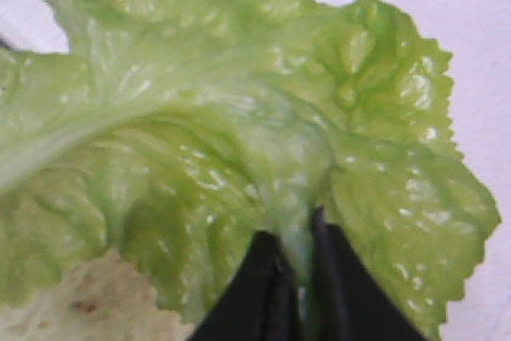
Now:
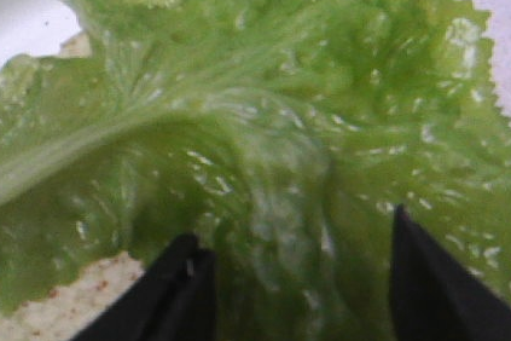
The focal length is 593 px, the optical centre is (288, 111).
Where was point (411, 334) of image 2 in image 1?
on the gripper
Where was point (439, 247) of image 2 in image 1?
on the gripper
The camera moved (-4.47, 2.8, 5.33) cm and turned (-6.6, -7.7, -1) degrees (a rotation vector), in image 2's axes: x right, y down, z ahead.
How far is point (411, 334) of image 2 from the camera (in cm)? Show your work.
Same point in image 1: it moves with the camera, so can't triangulate
Depth by eye: about 10.0 cm
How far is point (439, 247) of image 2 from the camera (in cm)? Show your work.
Same point in image 1: it moves with the camera, so can't triangulate
Depth by eye: about 10.3 cm
